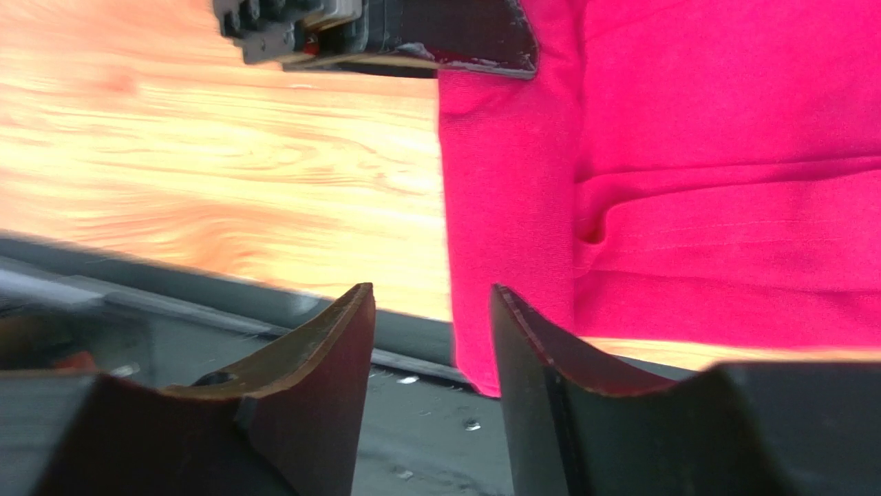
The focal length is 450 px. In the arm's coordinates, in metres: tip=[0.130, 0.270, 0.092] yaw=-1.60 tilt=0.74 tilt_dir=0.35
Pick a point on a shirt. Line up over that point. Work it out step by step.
Shirt: at (703, 165)
Spot straight below the gripper: (465, 267)
Offset right in the image ≈ 0.093 m
Offset up in the image ≈ 0.042 m
Image right, in the arm's axes = (cos(yaw), sin(yaw)) = (cos(-1.60), sin(-1.60)) = (-0.029, -1.000)
Image up, in the arm's axes = (-sin(yaw), cos(yaw)) = (1.000, -0.029)
Move = offset right × image right + offset up × image up = 0.093 × (-0.029, -1.000) + 0.042 × (1.000, -0.029) = (0.039, -0.094) m
Goal = tip + move = (0.130, 0.270) + (0.039, -0.094) = (0.169, 0.176) m
Distance to move = √(0.039² + (-0.094)²) = 0.102 m
Lined up already (within 0.02 m)? 0.102 ≥ 0.02, so no
